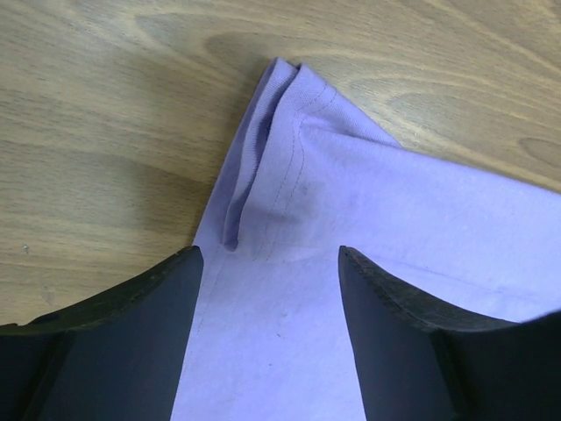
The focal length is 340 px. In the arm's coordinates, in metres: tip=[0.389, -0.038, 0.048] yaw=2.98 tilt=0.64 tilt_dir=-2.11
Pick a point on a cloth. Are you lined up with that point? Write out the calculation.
Cloth: at (314, 180)
Going straight down, the gripper lands at: (255, 229)
Error right in the image ≈ 0.031 m
Error up in the image ≈ 0.024 m
Image right, in the arm's axes = (cos(yaw), sin(yaw)) = (cos(2.98), sin(2.98)) = (-0.987, 0.161)
Image up, in the arm's axes = (-sin(yaw), cos(yaw)) = (-0.161, -0.987)
Move = error right × image right + error up × image up = 0.031 × (-0.987, 0.161) + 0.024 × (-0.161, -0.987) = (-0.034, -0.019) m
New position = tip + move = (0.389, -0.038) + (-0.034, -0.019) = (0.355, -0.057) m
Length of the move = √((-0.034)² + (-0.019)²) = 0.039 m
Lined up (within 0.02 m)? 0.039 ≥ 0.02, so no
